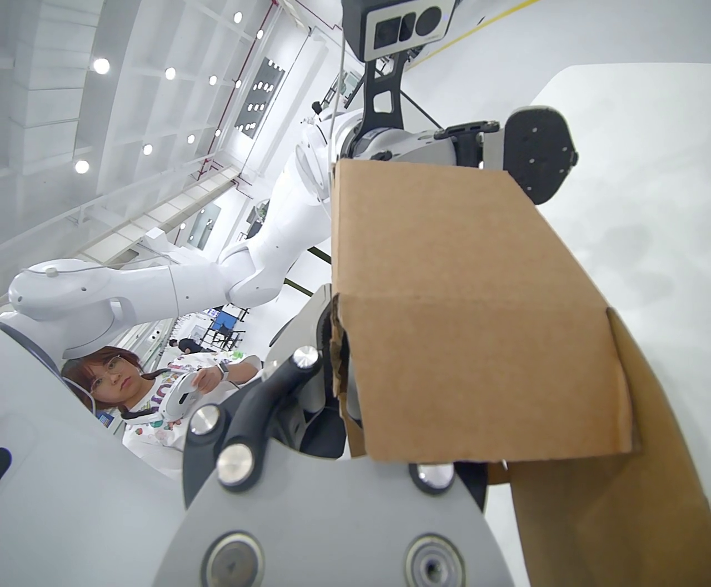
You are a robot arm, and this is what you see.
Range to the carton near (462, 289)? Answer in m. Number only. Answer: 0.076
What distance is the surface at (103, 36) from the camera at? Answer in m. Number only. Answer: 3.132
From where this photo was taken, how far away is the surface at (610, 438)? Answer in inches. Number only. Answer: 2.3
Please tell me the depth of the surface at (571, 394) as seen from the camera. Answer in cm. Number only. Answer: 6.2
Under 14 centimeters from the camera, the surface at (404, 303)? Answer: yes
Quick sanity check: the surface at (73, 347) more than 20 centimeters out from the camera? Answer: yes
